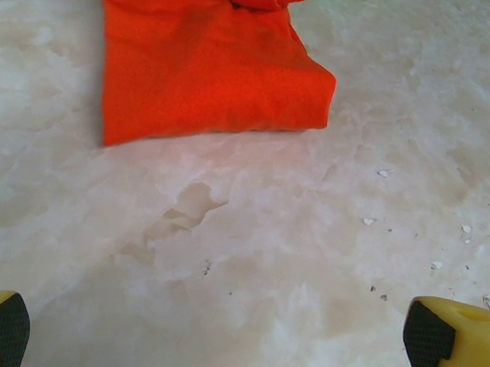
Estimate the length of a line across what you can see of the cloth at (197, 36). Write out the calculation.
True size ≈ 16.6 cm
Edges: (105, 44), (293, 29)
Size in the image = √((293 − 105)² + (44 − 29)²) = 189 px
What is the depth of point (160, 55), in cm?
29.2
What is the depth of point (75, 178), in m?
0.255
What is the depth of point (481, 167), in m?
0.329
